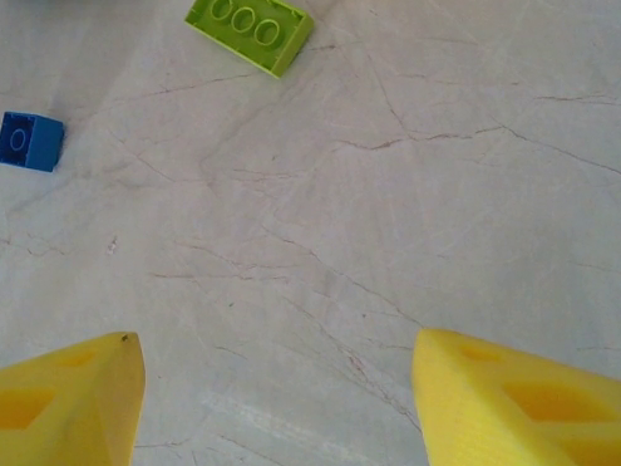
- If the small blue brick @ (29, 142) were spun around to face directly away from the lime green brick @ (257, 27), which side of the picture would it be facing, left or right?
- Left.
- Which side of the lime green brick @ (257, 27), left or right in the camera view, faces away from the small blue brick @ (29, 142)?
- Right.
